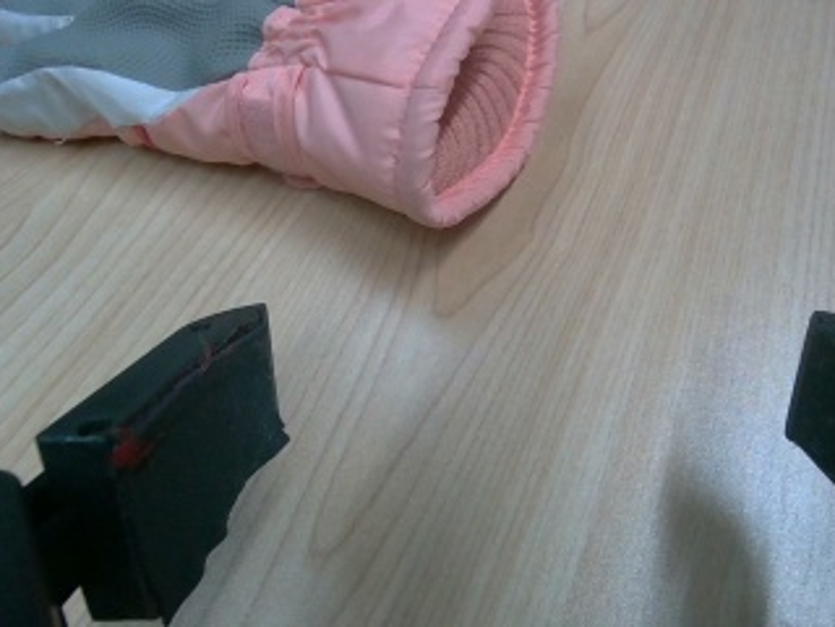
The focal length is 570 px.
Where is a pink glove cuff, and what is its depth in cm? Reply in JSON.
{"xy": [384, 100], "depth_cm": 12.2}
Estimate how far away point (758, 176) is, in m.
0.159
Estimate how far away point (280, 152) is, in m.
0.144
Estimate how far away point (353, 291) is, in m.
0.144
